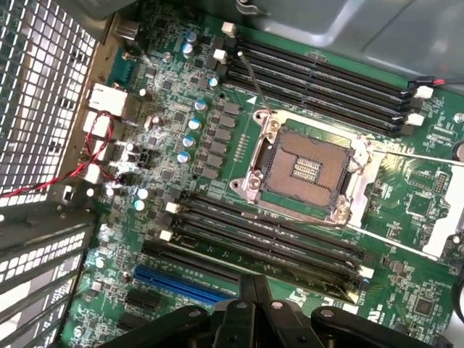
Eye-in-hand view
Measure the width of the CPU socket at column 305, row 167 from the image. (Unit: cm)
8.6
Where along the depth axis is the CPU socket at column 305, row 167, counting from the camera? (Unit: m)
0.220
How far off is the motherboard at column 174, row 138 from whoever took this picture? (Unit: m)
0.223
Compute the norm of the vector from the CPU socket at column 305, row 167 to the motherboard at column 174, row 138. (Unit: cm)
10.4
